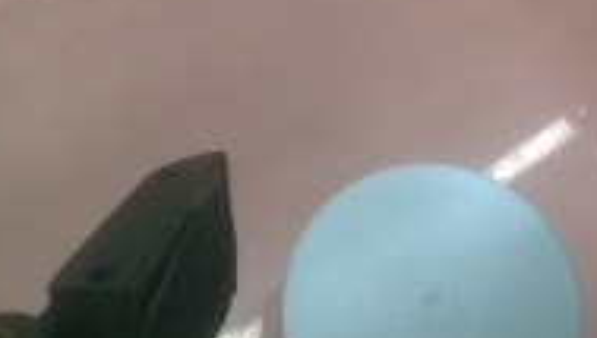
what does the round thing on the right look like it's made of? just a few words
smooth, matte plastic
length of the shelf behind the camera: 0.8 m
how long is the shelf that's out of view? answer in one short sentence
the shelf is 0.8 m long.
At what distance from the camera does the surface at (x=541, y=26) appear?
About 16.5 cm.
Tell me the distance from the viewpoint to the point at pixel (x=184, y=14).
About 17.3 cm.
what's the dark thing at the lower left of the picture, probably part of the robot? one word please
gripper
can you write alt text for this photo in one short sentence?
a dark gripper finger beside a round, pale blue object on a shiny pinkish surface.
